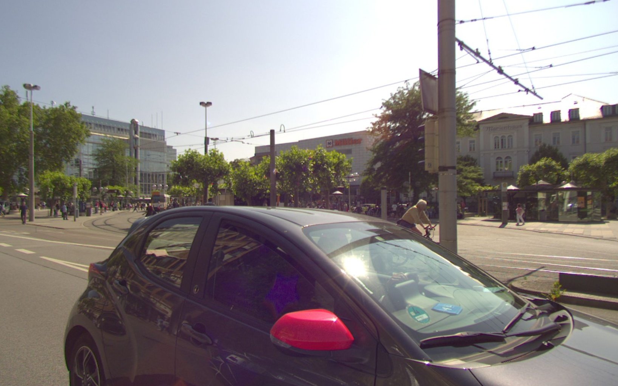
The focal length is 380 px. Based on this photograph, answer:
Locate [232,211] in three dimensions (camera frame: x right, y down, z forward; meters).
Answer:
(-6.16, 1.43, 29.79)

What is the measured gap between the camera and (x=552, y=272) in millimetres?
8746

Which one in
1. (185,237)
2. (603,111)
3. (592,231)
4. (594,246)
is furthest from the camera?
(603,111)

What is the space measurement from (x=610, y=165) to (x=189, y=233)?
42.3 meters

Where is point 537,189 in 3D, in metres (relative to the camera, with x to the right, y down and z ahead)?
(20.35, -0.31, 35.20)

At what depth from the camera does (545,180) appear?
37.2 m

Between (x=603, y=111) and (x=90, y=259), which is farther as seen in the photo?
(x=603, y=111)

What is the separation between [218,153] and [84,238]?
45.2 ft

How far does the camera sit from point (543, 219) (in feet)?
110

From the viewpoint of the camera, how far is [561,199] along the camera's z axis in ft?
110

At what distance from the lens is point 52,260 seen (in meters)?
9.51

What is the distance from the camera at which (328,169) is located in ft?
79.9

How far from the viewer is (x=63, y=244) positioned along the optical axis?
1361cm

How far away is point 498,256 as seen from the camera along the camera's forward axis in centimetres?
1159

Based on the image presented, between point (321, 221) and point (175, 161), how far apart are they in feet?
41.2

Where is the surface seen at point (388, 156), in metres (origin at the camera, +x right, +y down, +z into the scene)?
(8.83, -3.97, 43.36)

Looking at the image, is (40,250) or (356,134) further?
(356,134)

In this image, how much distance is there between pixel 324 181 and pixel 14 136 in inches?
1777

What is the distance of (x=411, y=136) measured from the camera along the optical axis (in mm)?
45306

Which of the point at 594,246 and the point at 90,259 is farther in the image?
the point at 594,246

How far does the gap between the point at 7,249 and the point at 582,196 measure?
38.9m

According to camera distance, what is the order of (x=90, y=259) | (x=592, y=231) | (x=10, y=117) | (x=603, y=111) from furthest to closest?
1. (x=603, y=111)
2. (x=10, y=117)
3. (x=592, y=231)
4. (x=90, y=259)

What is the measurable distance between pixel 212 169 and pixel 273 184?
6.50 meters
